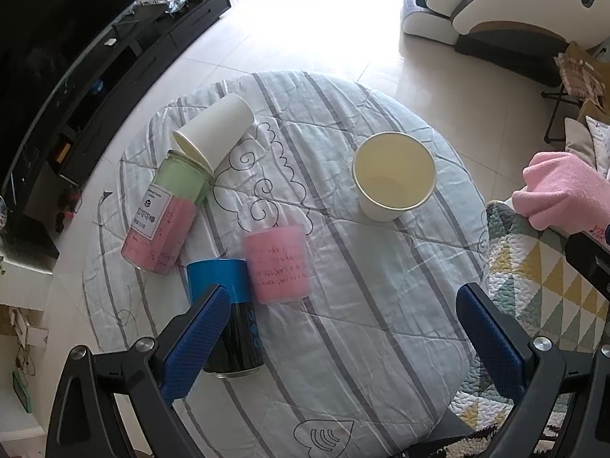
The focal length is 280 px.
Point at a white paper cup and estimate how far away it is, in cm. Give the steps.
Position in the image: (393, 167)
Edges: (355, 183), (435, 165)
Span in the image = √((435 - 355)² + (183 - 165)²) = 82 px
Real span ≈ 7.4 cm
Depth = focal length × real span / span in the image = 280 × 7.4 / 82 = 25.3 cm
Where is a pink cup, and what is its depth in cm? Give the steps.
Position in the image: (276, 254)
Edges: (272, 228), (282, 301)
Span in the image = √((282 - 272)² + (301 - 228)²) = 74 px
Real span ≈ 6.9 cm
Depth = focal length × real span / span in the image = 280 × 6.9 / 74 = 26.1 cm
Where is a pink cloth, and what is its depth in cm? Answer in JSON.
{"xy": [565, 195], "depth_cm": 52.0}
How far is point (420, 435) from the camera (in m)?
0.234
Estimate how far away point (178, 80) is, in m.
1.319
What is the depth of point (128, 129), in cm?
120.7
